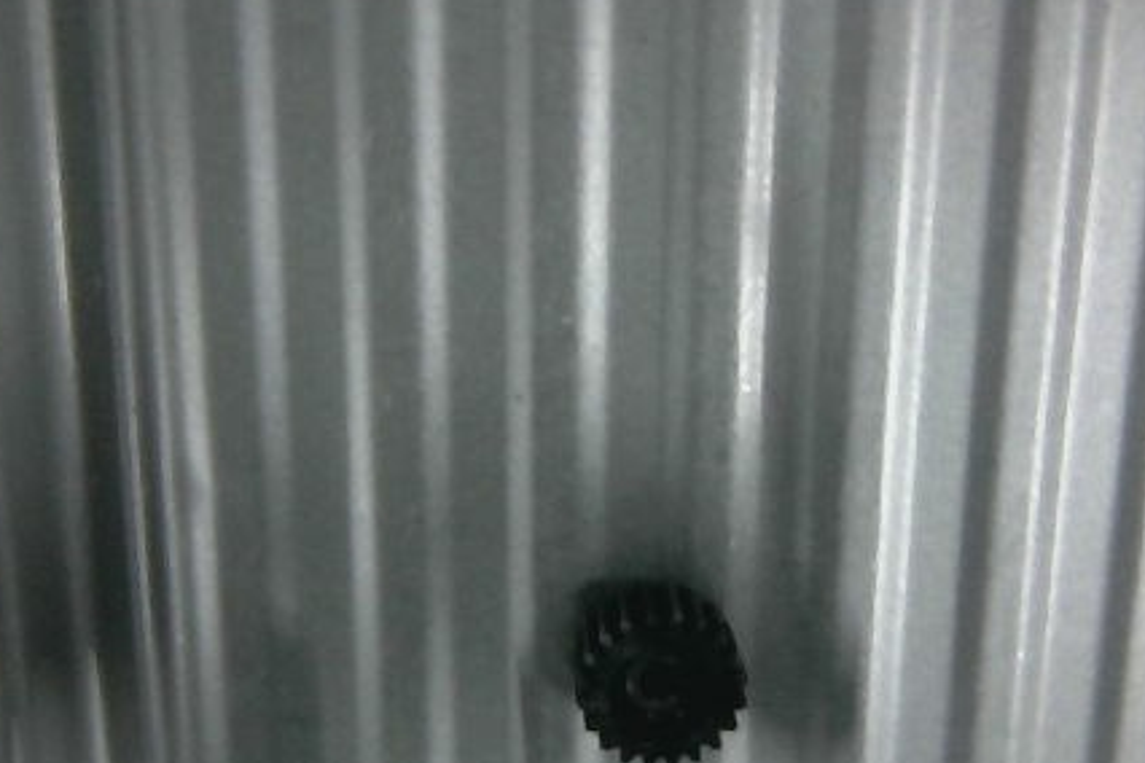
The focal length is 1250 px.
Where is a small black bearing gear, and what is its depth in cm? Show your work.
Position in the image: (662, 678)
Edge pixels: (659, 581), (659, 758)
Size in pixels = 758 - 581 = 177 px
Actual size: about 2.2 cm
Depth = focal length * actual size / size in pixels = 1250 * 2.2 / 177 = 15.5 cm
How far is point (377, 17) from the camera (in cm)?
14.7
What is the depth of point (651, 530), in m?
0.16
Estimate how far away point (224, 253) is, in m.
0.15
